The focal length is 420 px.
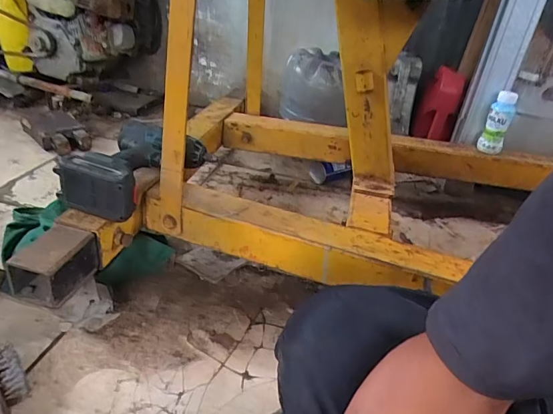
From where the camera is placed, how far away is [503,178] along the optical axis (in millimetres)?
975

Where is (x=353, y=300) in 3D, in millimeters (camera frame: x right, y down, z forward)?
(76, 92, 416)

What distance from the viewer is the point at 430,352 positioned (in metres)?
0.348

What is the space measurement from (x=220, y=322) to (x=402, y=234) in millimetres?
494

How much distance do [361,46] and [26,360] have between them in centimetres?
68.4

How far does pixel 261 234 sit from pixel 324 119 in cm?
69.0

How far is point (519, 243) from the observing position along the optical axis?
0.268 m

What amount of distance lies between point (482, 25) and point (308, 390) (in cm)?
108.3

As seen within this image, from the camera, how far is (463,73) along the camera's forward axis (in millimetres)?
1141

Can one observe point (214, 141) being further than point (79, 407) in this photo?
Yes

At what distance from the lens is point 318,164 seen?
3.617 feet

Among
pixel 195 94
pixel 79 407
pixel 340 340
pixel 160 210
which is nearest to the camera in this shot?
pixel 340 340

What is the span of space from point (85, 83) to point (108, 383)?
1.001 meters

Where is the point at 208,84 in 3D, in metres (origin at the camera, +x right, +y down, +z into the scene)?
(-0.226, -0.409, 1.415)

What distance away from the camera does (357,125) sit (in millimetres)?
761

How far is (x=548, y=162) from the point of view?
37.75 inches

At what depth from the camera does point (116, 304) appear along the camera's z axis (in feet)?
2.292

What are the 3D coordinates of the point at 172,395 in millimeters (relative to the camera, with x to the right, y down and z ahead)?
(-141, 256, 575)

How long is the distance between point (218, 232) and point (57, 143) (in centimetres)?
65.1

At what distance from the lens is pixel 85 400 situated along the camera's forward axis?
1.819ft

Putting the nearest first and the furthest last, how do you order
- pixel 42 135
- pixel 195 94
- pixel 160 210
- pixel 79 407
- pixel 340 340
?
pixel 340 340 → pixel 79 407 → pixel 160 210 → pixel 42 135 → pixel 195 94

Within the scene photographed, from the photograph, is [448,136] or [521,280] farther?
[448,136]

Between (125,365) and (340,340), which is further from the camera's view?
(125,365)
